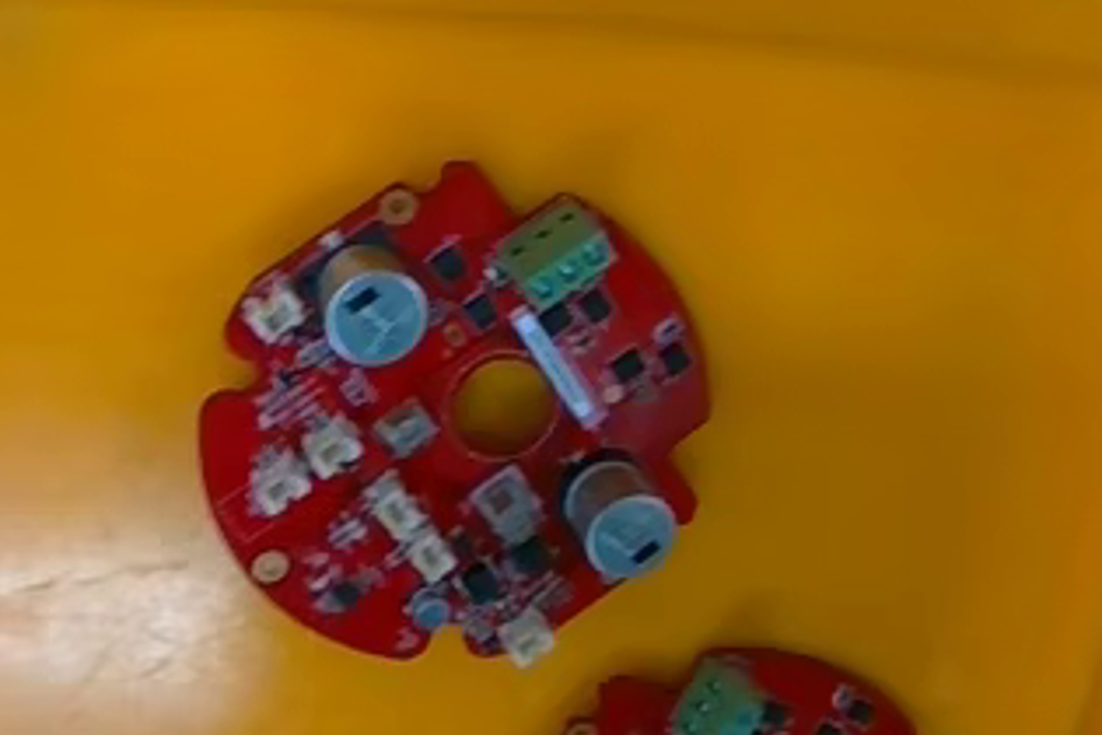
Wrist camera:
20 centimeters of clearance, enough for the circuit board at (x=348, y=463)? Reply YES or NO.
YES
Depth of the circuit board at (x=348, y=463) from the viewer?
23.9 centimeters
